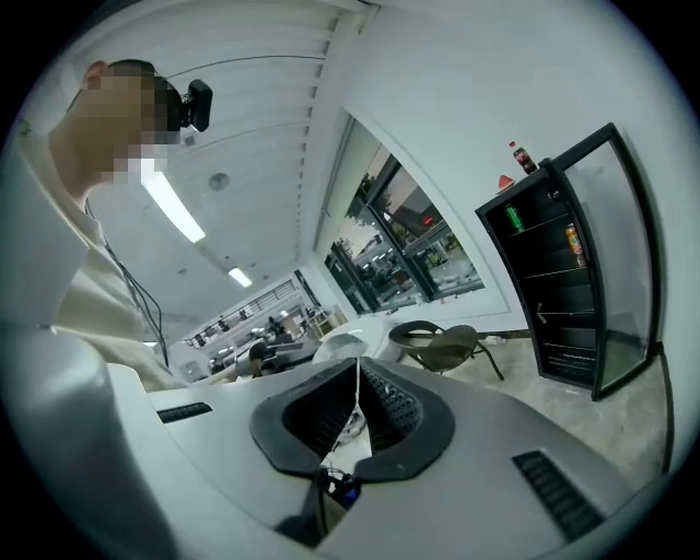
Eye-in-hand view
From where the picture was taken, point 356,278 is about 3.47m away.
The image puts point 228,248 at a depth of 2.56m.
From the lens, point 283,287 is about 4.57m away.
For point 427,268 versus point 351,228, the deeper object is point 351,228.
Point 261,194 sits 2.09m from the camera.
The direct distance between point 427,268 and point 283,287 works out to 4.00m.
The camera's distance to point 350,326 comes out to 0.27m.
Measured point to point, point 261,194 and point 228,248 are 1.29m apart.
